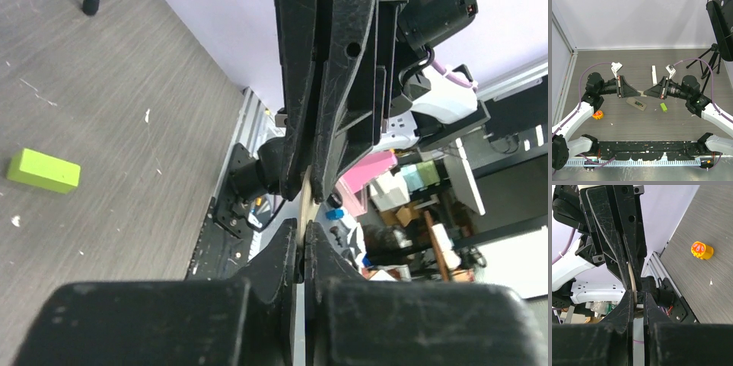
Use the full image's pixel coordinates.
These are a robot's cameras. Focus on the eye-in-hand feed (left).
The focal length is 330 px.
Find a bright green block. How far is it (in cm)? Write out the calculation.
Position in the image: (43, 170)
Opposite edges: (40, 187), (48, 155)
Size in the image = sqrt((48 - 40)^2 + (187 - 155)^2) = 33 px
Actual size ≈ 3.2 cm
Distance from the camera = focal length * actual size / size in the image = 330 * 3.2 / 33 = 32.0 cm
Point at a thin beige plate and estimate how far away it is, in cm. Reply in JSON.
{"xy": [306, 195], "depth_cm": 15.2}
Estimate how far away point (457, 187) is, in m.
1.12
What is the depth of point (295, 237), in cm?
12.2
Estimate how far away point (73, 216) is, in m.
0.34
